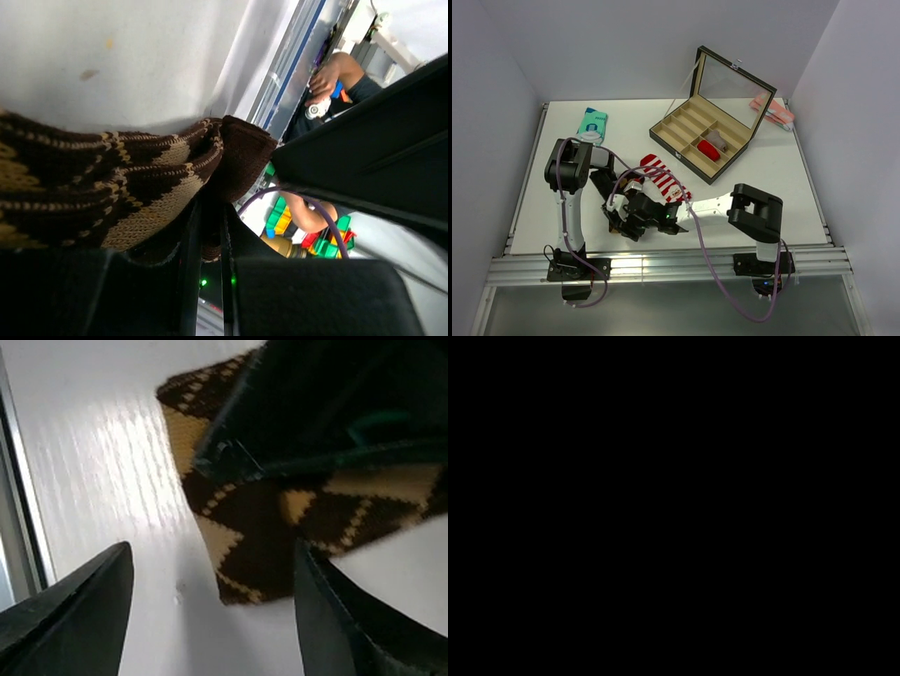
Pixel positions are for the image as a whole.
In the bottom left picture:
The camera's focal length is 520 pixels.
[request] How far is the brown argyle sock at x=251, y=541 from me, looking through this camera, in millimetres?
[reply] Its depth is about 177mm.
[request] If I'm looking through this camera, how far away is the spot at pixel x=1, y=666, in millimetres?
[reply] Its depth is about 69mm.
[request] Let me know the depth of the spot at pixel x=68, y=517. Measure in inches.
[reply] Close to 7.6in.
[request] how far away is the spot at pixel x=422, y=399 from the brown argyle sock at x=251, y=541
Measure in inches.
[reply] 2.9in
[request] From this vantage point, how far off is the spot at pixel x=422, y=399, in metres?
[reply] It's about 0.129m away.
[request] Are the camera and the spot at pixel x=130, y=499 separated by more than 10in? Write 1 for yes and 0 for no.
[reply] 0
